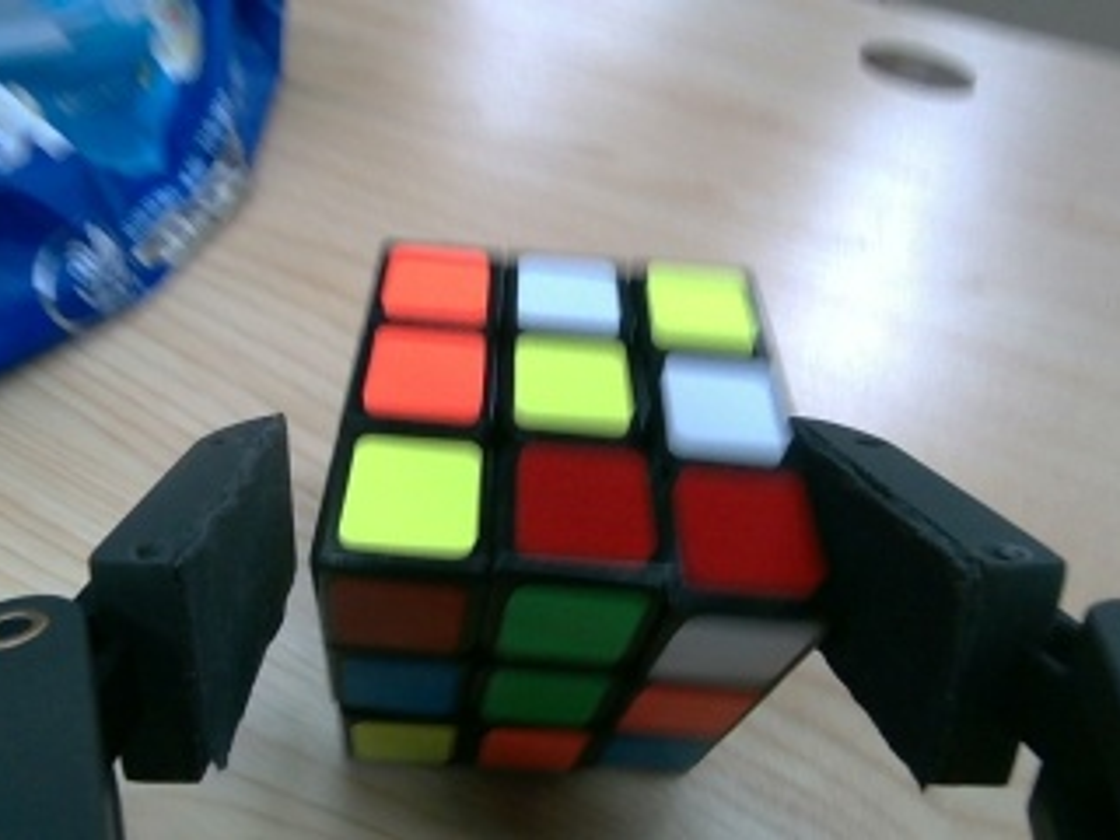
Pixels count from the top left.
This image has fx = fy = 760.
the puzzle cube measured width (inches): 2
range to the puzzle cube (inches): 3
